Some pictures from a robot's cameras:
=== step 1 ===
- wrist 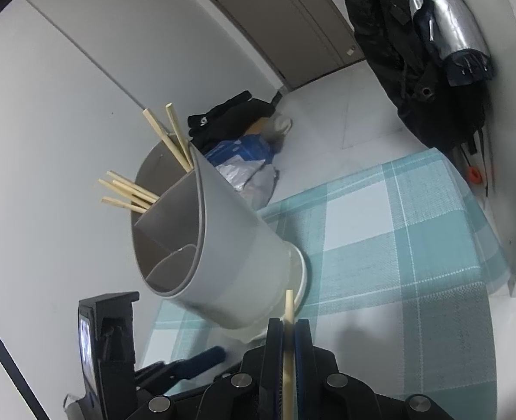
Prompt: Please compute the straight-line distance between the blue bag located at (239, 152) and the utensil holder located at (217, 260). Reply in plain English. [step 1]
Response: The 3D distance between the blue bag located at (239, 152) and the utensil holder located at (217, 260) comes to 1262 mm.

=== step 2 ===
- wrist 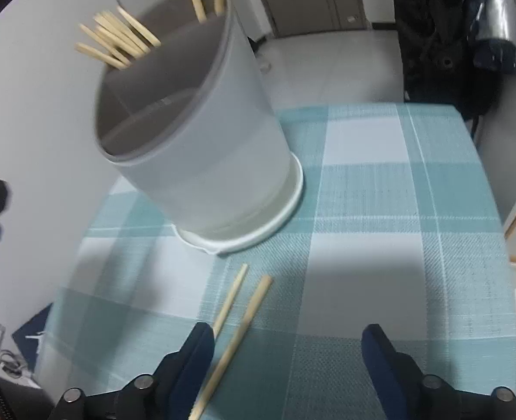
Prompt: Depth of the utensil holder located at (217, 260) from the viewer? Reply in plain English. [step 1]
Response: The photo places the utensil holder located at (217, 260) at a depth of 181 mm.

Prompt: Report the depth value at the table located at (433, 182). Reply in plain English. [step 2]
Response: The depth of the table located at (433, 182) is 170 mm.

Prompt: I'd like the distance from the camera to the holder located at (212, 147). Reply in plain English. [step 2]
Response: Relative to the camera, the holder located at (212, 147) sits at a depth of 132 mm.

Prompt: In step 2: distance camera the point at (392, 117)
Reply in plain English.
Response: Judging by eye, the point at (392, 117) is 235 mm from the camera.

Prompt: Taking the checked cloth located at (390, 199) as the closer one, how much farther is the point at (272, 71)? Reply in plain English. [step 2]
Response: The front-to-back separation from the checked cloth located at (390, 199) back to the point at (272, 71) is 1388 mm.

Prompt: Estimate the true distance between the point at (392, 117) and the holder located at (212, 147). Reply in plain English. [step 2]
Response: The distance separating the point at (392, 117) and the holder located at (212, 147) is roughly 196 mm.

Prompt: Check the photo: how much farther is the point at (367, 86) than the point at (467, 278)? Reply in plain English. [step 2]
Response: The distance from the camera to the point at (367, 86) minus the distance to the point at (467, 278) comes out to 988 mm.

